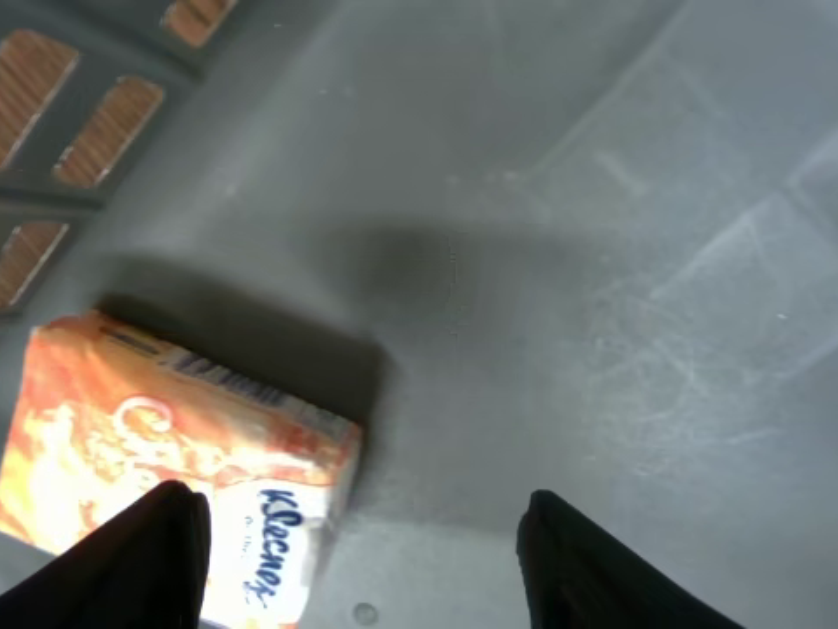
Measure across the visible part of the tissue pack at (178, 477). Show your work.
Physical span ≈ 7.4 cm
Endpoints: (15, 408), (324, 539)
Span in the image = sqrt((324 - 15)^2 + (539 - 408)^2) = 336 px
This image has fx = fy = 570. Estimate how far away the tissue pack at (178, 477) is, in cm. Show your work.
Distance = focal length * physical span / span in the image = 570 * 7.4 / 336 = 12.6 cm
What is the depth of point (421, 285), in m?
0.130
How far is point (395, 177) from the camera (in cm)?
12.7
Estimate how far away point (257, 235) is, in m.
0.135
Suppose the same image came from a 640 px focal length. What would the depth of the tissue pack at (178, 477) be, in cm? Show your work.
Distance = focal length * physical span / span in the image = 640 * 7.4 / 336 = 14.1 cm
